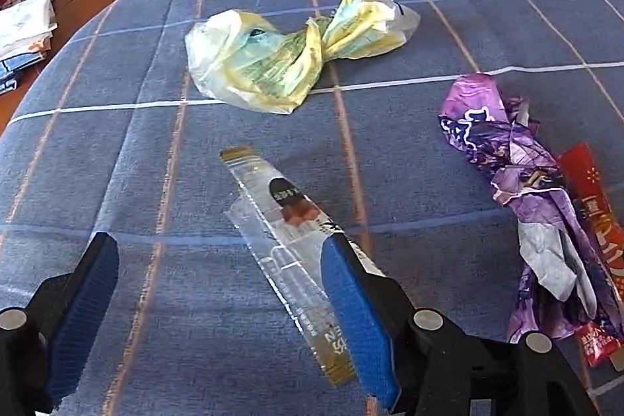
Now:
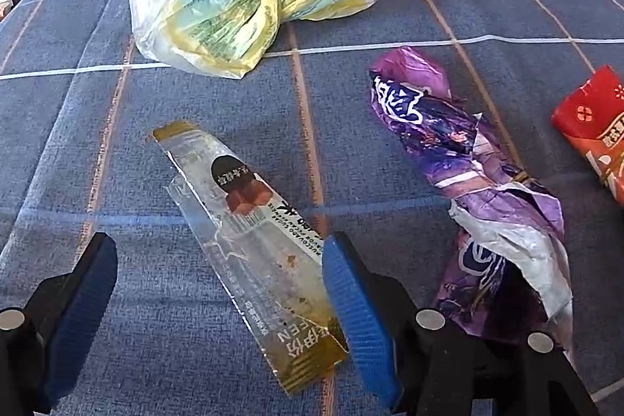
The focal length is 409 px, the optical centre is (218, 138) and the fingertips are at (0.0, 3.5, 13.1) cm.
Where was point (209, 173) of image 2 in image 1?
[267, 191]
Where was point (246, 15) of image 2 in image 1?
[293, 56]
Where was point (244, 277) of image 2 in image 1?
[296, 288]
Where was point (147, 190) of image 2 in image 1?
[210, 214]
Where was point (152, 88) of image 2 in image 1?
[209, 122]
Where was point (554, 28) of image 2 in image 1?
[570, 55]
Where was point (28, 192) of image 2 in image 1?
[99, 216]
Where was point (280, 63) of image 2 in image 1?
[324, 99]
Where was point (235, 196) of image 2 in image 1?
[288, 210]
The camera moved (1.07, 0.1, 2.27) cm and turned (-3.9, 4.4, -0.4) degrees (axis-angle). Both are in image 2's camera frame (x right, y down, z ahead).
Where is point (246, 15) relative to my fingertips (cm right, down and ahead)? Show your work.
Match in image 1: (293, 56)
Lens distortion: small
Without the rotation = (293, 56) rotated by (3.9, -4.4, 0.4) degrees = (263, 28)
Disparity in x = 263 - 246 = 17 px
Pixels from centre = 263 - 218 = 45 px
Depth = (focal length * move right - pixels from centre * move ahead) / disparity = (409 * 1.07 - 45 * 2.27) / 17 = (437.63 - 102.15) / 17 = 335.48 / 17 = 19.7 cm
Right of the camera: about 1.4 cm
Down from the camera: about -6.2 cm
From the fingertips = (right, down, depth) - fingertips = (1.4, -6.2, 19.7) - (0.0, 3.5, 13.1) = (1.4, -9.7, 6.6) cm
Between the fingers? no
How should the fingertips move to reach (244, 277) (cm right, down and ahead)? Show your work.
Match in image 1: (296, 288)
Lens distortion: too large to triangulate
Estimated depth: about 12.2 cm
Right of the camera: about 0.8 cm
Down from the camera: about 4.3 cm
From the fingertips = (right, down, depth) - fingertips = (0.8, 4.3, 12.2) - (0.0, 3.5, 13.1) = (0.8, 0.8, -0.9) cm
Between the fingers? yes
